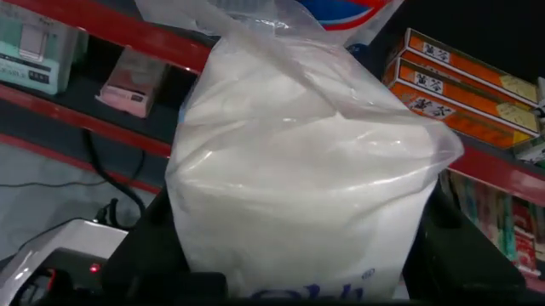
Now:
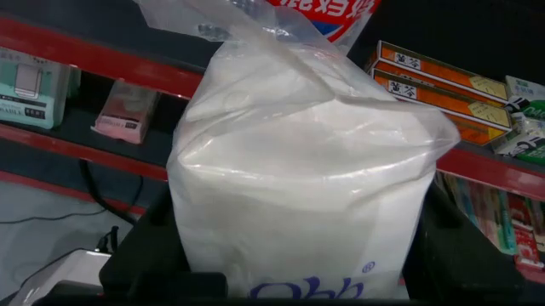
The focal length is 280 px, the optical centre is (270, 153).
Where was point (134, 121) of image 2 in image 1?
[141, 94]
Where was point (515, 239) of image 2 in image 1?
[515, 245]
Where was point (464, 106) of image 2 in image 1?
[492, 106]
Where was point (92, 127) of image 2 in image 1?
[97, 96]
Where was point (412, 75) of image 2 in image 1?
[439, 68]
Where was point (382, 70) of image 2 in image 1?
[409, 61]
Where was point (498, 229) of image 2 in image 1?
[499, 234]
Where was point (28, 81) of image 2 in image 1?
[33, 42]
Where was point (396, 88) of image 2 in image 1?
[422, 81]
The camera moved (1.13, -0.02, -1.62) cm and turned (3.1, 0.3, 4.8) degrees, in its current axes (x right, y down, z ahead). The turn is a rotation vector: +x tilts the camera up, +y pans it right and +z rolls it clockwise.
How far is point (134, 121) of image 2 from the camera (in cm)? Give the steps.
Match in image 1: (141, 94)
Lens distortion: small
Without the rotation = (141, 94) rotated by (-3.1, -0.3, -4.8) degrees = (137, 120)
Parallax in x = 137 - 134 = 3 px, too small to triangulate
Estimated depth ≈ 71.8 cm
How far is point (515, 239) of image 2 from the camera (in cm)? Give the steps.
Match in image 1: (515, 245)
Lens distortion: small
Without the rotation = (515, 245) rotated by (-3.1, -0.3, -4.8) degrees = (524, 240)
Parallax in x = 524 - 515 = 9 px, too small to triangulate
Estimated depth ≈ 78.8 cm
